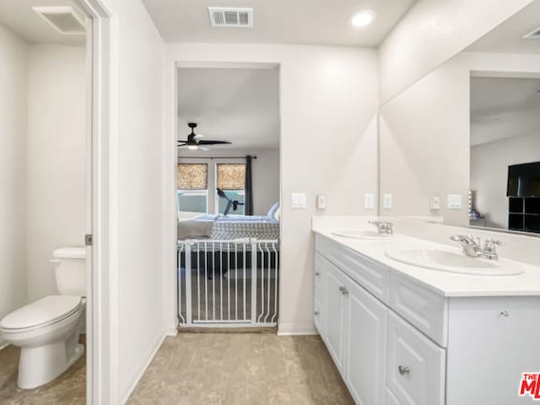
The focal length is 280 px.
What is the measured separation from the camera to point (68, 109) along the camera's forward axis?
2.19m

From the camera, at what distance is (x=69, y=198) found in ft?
7.21

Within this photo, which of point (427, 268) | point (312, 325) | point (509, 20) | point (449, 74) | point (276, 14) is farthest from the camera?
point (312, 325)

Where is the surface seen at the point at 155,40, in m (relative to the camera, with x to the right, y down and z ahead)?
(-0.84, -1.18, 2.00)

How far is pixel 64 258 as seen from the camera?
198 cm

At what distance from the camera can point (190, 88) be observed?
328 cm

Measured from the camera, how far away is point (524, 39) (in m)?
1.19

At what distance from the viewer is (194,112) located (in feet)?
13.8

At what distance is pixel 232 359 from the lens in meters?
1.92

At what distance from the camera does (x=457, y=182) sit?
1518mm

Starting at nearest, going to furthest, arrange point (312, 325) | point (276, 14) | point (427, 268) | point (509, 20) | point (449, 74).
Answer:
point (427, 268) → point (509, 20) → point (449, 74) → point (276, 14) → point (312, 325)

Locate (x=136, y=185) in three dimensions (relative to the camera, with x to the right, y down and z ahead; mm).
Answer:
(-816, -104, 1671)

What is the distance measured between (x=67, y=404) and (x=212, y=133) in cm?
468

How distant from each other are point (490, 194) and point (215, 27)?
201 centimetres

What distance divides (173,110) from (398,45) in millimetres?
1770

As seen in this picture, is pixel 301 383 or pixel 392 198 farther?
pixel 392 198

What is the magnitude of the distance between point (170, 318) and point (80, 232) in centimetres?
100

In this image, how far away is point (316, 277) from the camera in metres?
2.21

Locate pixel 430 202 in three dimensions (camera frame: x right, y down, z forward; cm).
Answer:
(98, 0, 175)

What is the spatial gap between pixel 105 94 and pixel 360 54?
1.98m

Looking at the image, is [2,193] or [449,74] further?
[2,193]

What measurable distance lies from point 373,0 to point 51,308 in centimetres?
279

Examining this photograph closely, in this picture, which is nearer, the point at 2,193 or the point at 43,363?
the point at 43,363
